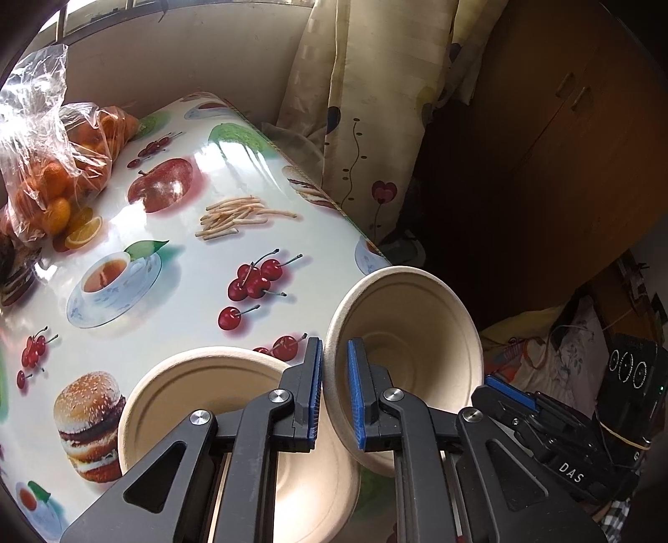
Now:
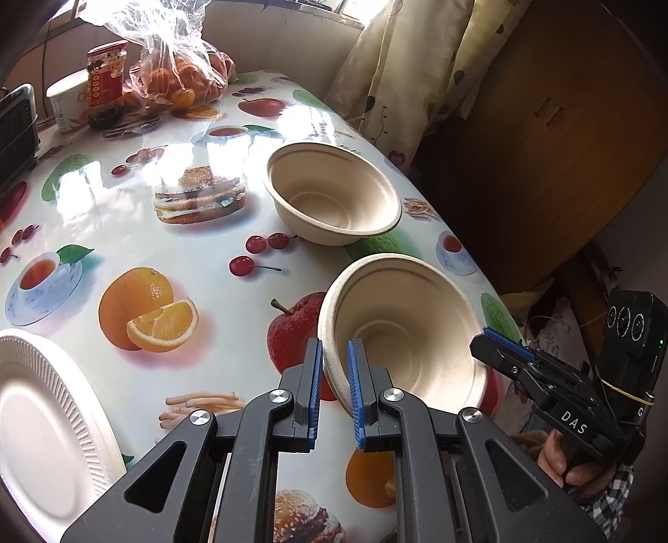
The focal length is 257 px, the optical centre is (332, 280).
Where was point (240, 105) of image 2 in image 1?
[131, 189]
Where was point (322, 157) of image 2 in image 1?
[212, 377]
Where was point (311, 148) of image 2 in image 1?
[185, 371]
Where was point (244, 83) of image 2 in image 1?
[149, 133]
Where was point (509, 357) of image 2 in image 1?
moved
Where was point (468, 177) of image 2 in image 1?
[478, 178]
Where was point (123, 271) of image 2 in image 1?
out of view
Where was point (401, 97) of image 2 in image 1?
[380, 100]
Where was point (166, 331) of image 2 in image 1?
out of view
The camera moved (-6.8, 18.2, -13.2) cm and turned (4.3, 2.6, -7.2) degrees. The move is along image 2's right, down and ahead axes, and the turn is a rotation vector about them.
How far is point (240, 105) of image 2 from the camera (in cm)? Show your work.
Match in image 1: (131, 189)
Lens distortion: too large to triangulate
Depth ≈ 34.1 cm
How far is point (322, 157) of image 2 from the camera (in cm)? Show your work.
Match in image 1: (212, 377)
Lens distortion: too large to triangulate
Depth ≈ 24.8 cm
